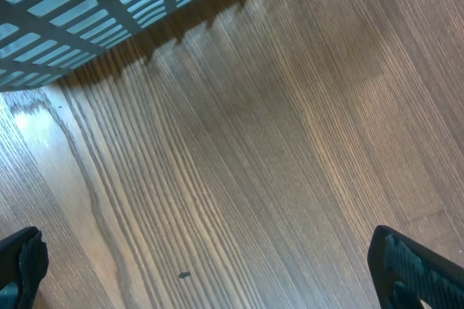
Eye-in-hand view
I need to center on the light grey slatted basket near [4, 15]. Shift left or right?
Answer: Left
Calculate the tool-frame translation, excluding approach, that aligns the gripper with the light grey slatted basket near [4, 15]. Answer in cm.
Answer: Left by 8.6 cm / up by 5.6 cm
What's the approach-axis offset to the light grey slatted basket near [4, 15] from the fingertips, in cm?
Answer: 7.3 cm
